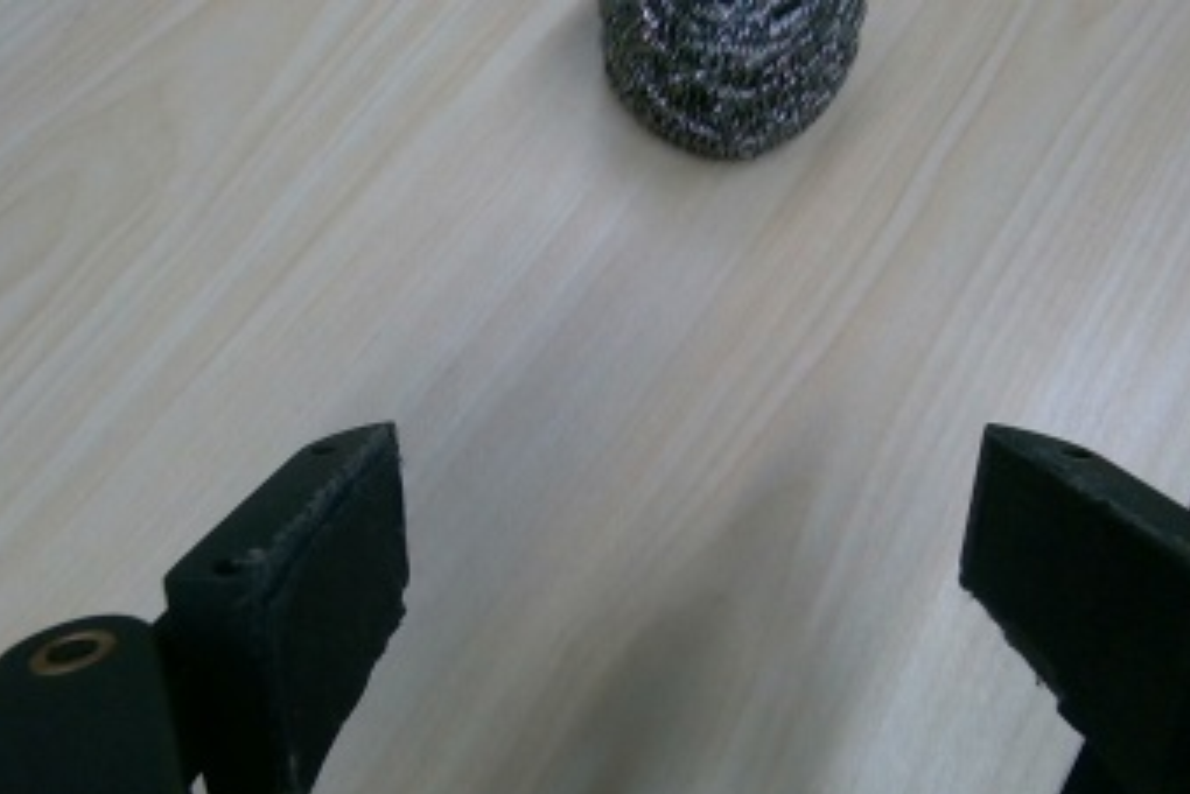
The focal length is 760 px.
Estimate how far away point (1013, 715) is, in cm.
14.2
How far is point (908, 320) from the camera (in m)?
0.17
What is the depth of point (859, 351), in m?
0.16
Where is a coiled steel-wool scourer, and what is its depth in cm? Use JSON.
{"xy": [726, 68], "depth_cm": 15.4}
